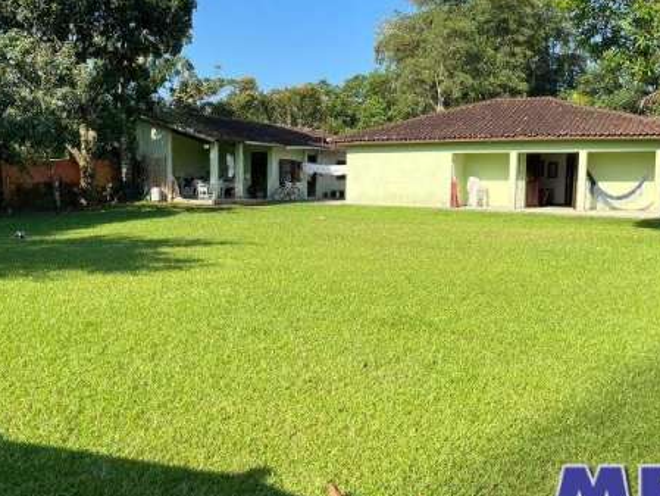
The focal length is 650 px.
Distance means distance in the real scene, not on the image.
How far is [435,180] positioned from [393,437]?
885 inches

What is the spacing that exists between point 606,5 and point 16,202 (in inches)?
684

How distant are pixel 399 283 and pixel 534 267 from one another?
8.62 feet

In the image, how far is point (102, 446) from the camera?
10.6 feet

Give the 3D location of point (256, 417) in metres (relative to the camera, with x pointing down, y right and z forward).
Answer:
(0.96, -0.42, 3.67)

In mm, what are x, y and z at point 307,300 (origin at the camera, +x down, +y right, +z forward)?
(545, -232, 6686)

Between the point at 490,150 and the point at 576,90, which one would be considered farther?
the point at 576,90

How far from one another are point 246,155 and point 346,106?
21.1m

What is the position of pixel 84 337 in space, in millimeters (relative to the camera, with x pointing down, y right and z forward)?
(716, -1960, 5071)

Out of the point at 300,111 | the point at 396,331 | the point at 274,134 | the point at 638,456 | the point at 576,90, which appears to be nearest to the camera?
the point at 638,456

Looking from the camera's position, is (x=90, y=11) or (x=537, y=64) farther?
(x=537, y=64)

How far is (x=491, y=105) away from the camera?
2724 centimetres

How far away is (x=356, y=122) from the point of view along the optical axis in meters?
48.1

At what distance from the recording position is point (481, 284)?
25.8ft

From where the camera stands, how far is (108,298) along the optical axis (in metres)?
6.54

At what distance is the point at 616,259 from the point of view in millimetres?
10391

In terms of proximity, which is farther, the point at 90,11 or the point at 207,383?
the point at 90,11

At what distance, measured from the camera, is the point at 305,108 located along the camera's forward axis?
169 ft

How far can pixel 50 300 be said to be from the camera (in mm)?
6346

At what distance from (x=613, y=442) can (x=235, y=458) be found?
1969 millimetres

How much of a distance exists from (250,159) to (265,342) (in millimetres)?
26240

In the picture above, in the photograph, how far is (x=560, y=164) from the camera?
25788 mm

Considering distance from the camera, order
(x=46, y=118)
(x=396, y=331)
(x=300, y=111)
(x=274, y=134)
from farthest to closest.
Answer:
(x=300, y=111)
(x=274, y=134)
(x=46, y=118)
(x=396, y=331)
